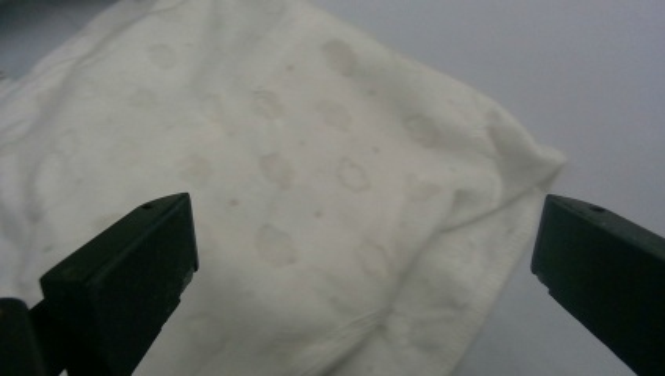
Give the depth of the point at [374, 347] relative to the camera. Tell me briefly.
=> Estimated at 5.5 in.
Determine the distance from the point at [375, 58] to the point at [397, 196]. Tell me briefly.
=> Estimated: 3.3 in.
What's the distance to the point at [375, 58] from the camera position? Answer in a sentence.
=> That's 7.6 in.
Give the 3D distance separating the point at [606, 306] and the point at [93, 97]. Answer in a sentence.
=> It comes to 9.5 in.
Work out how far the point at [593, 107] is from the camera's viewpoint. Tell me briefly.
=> Roughly 6.8 in from the viewpoint.
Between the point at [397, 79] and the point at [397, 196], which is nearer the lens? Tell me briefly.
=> Going with the point at [397, 196].
